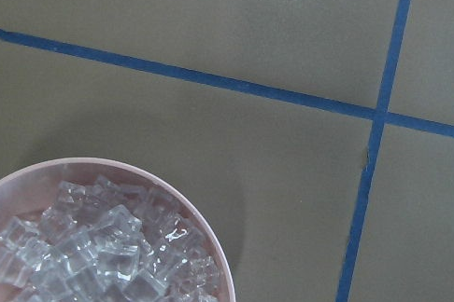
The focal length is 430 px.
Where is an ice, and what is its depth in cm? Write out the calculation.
Location: (19, 230)
Edge pixels: (8, 247), (28, 222)
Size in the image = √((28 - 8)² + (247 - 222)²) = 32 px
Physical size ≈ 2.3 cm
Distance from the camera = focal length · physical size / size in the image = 430 · 2.3 / 32 = 30.9 cm
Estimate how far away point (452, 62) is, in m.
0.375
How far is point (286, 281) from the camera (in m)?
0.366
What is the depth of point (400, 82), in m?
0.375
